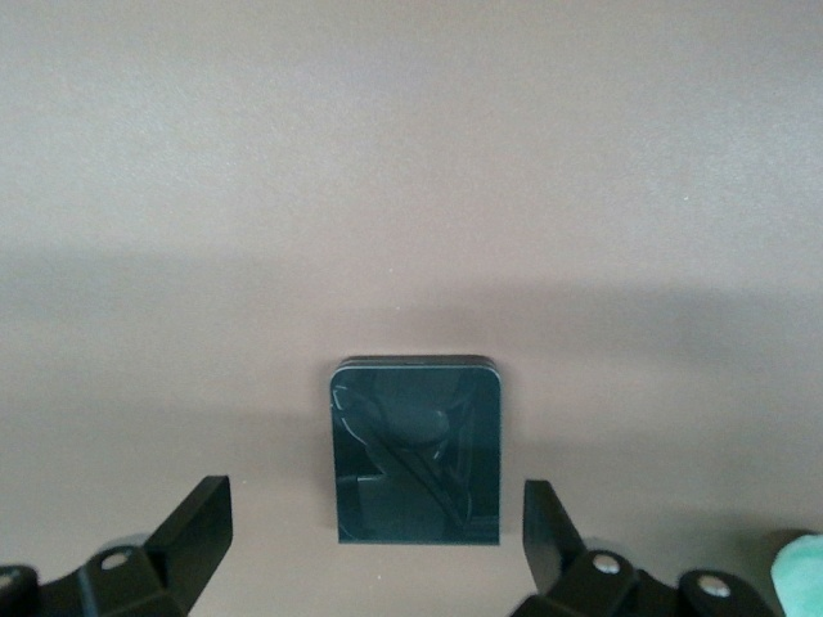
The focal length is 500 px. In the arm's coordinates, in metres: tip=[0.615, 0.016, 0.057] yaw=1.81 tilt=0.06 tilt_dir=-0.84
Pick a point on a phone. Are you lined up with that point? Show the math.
Phone: pixel (417, 451)
Where the gripper would land: (393, 437)
Error right in the picture ~ 0.010 m
Error up in the picture ~ -0.007 m
Picture right, in the arm's axes = (cos(yaw), sin(yaw)) = (cos(1.81), sin(1.81)) = (-0.237, 0.972)
Picture up, in the arm's axes = (-sin(yaw), cos(yaw)) = (-0.972, -0.237)
Move = error right * picture right + error up * picture up = 0.010 * (-0.237, 0.972) + (-0.007) * (-0.972, -0.237) = (0.004, 0.011) m
Goal = tip + move = (0.615, 0.016) + (0.004, 0.011) = (0.619, 0.027) m
Distance to move = sqrt(0.004**2 + 0.011**2) = 0.012 m
Lined up (within 0.02 m)? 0.012 < 0.02, so yes
